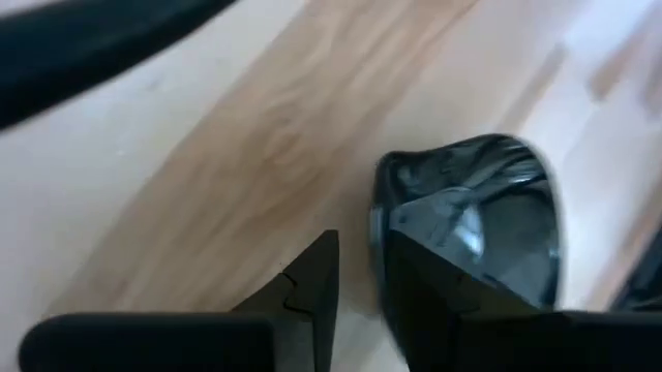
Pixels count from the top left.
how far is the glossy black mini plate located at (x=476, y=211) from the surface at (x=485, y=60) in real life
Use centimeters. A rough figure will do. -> ~7 cm
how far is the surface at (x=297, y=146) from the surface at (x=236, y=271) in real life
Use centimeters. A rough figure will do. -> ~5 cm
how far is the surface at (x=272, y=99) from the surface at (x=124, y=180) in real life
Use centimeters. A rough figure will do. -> ~5 cm
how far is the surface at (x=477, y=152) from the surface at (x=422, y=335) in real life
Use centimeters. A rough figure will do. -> ~7 cm
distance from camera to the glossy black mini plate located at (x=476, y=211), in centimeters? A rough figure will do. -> ~12 cm
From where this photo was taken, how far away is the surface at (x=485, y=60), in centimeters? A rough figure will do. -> ~14 cm
